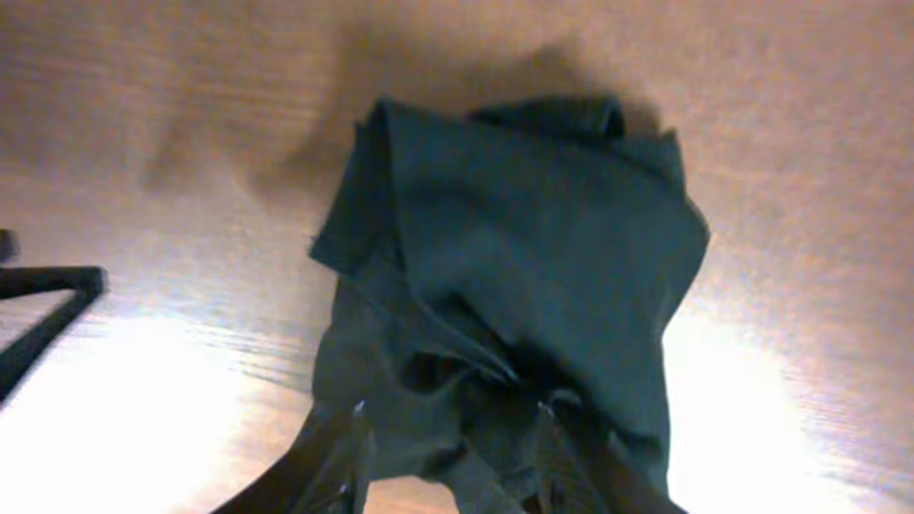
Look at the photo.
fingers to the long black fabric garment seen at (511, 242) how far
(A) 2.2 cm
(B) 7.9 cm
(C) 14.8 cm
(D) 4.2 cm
(C)
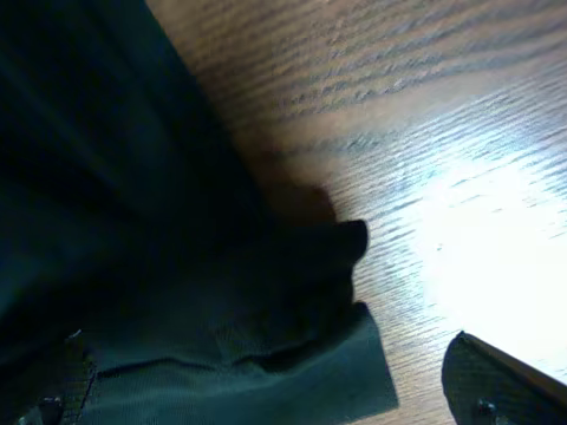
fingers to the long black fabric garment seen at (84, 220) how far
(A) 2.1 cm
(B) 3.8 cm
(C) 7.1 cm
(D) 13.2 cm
(C)
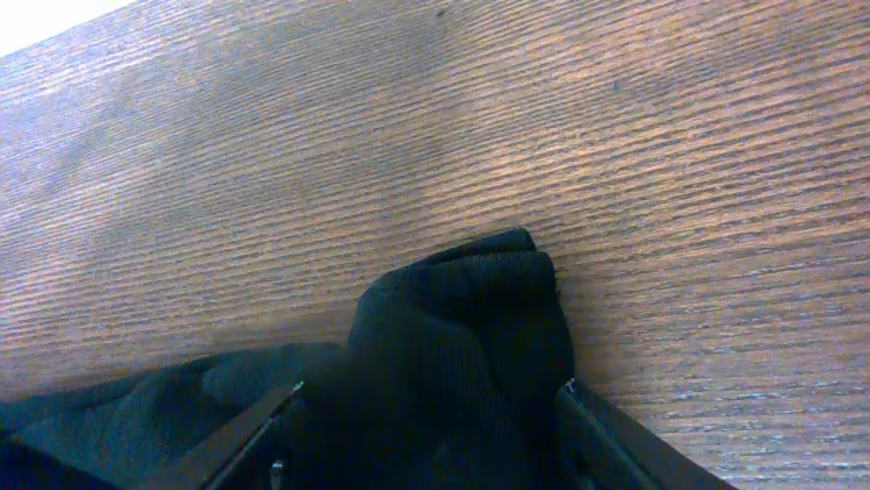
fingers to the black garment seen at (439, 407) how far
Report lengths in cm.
1.2 cm.
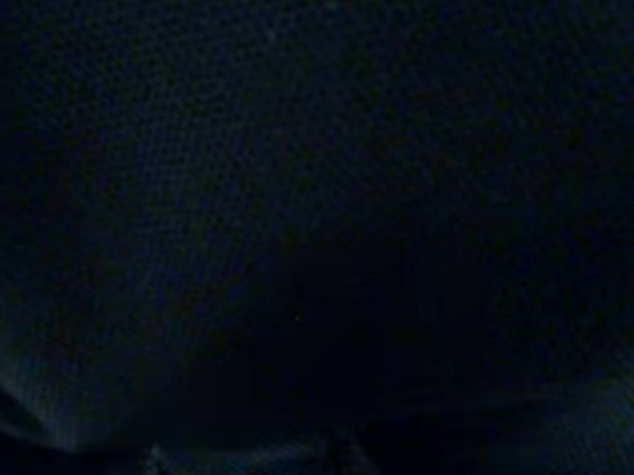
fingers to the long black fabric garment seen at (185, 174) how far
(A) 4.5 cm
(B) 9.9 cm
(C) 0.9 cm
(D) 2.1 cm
(A)
